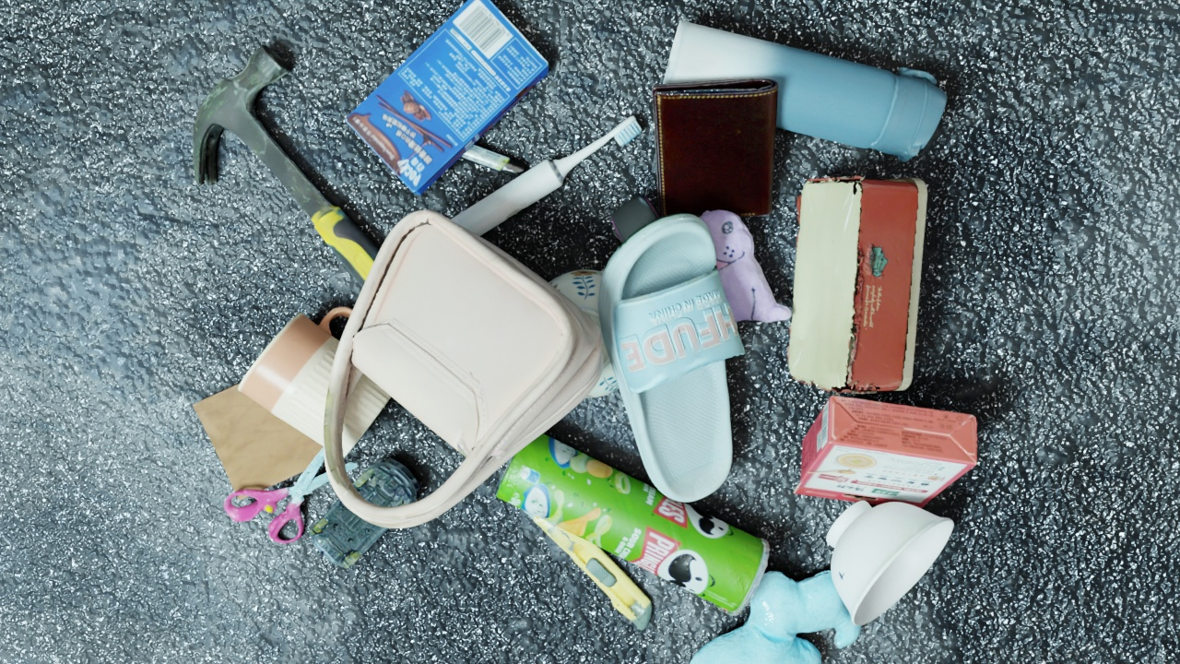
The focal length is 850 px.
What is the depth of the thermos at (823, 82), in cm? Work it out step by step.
Edge pixels: (669, 53), (939, 123)
Physical size across the line of sight: about 22.4 cm
Size in pixels = sqrt((939 - 669)^2 + (123 - 53)^2) = 279 px
Depth = focal length * physical size / size in pixels = 850 * 22.4 / 279 = 68.2 cm
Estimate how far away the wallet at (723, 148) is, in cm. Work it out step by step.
Edge pixels: (739, 80), (739, 215)
Physical size across the line of sight: about 10.9 cm
Size in pixels = 215 - 80 = 135 px
Depth = focal length * physical size / size in pixels = 850 * 10.9 / 135 = 68.6 cm
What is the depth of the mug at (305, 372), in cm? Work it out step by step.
Edge pixels: (276, 335), (381, 411)
Physical size across the line of sight: about 11.4 cm
Size in pixels = sqrt((381 - 276)^2 + (411 - 335)^2) = 130 px
Depth = focal length * physical size / size in pixels = 850 * 11.4 / 130 = 74.5 cm
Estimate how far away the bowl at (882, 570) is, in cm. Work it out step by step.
Edge pixels: (826, 535), (950, 535)
Physical size across the line of sight: about 10.5 cm
Size in pixels = 950 - 826 = 124 px
Depth = focal length * physical size / size in pixels = 850 * 10.5 / 124 = 72.0 cm
